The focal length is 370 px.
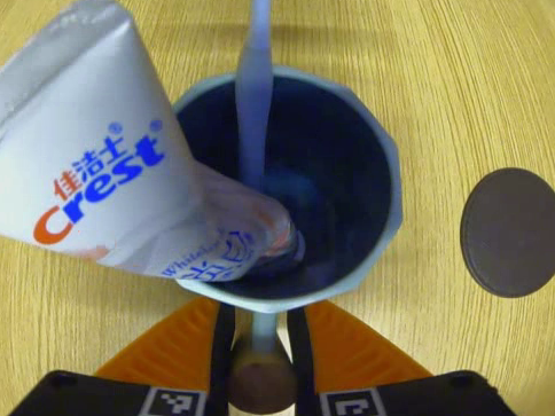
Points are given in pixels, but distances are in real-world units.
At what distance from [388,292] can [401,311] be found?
19mm

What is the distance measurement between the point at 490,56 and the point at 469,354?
279mm

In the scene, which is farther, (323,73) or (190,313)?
(323,73)

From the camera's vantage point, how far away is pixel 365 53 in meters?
0.252

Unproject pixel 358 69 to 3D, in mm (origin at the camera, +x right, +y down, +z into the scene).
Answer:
(62, -114, 249)

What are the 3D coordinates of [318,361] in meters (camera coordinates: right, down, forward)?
(0.012, 0.050, 0.095)

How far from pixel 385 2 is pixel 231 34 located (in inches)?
5.65

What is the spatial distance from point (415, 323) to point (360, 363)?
0.158m

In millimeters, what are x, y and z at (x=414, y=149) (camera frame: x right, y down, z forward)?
(97, -43, 244)

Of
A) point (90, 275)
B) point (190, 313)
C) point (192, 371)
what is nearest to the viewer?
point (192, 371)

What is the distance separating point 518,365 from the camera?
0.739ft

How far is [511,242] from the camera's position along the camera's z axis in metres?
0.238

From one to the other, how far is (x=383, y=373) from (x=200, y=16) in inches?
11.35

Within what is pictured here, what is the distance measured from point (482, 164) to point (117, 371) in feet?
0.878

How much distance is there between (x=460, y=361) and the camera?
0.737 ft

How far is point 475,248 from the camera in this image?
0.236 meters

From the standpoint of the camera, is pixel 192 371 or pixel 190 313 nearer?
pixel 192 371

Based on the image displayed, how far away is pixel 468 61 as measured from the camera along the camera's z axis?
0.258 meters

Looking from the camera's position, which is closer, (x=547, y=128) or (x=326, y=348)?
(x=326, y=348)

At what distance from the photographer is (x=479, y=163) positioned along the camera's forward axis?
246mm

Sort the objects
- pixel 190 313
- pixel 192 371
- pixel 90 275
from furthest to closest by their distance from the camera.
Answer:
1. pixel 90 275
2. pixel 190 313
3. pixel 192 371

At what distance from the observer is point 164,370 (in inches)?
3.35

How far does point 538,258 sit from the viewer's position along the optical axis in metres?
0.238
